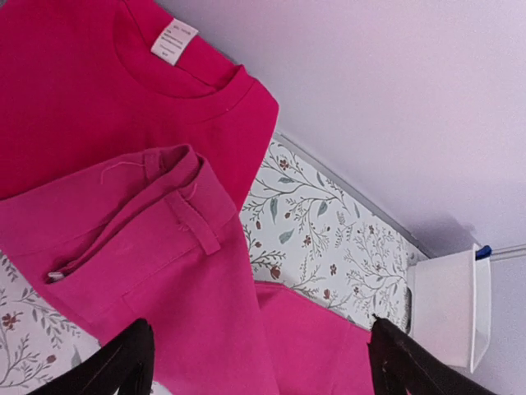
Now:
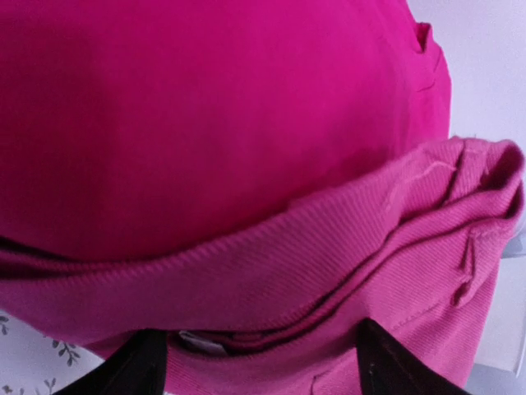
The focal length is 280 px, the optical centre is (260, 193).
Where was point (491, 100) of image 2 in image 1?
[355, 108]
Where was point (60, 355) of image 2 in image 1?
[8, 275]
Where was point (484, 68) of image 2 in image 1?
[333, 82]
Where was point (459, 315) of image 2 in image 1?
[212, 267]
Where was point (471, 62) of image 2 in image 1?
[318, 79]
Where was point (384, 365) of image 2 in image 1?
on the gripper
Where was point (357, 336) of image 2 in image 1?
on the gripper
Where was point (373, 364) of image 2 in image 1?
on the gripper
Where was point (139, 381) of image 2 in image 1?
on the gripper
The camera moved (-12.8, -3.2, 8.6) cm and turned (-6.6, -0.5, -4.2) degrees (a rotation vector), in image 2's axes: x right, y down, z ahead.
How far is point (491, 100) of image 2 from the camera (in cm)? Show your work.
In image 1: (355, 108)
Lens distortion: too large to triangulate
Depth ≈ 22.9 cm
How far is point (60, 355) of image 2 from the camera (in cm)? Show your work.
In image 1: (8, 275)
Lens distortion: too large to triangulate
Depth ≈ 7.9 cm
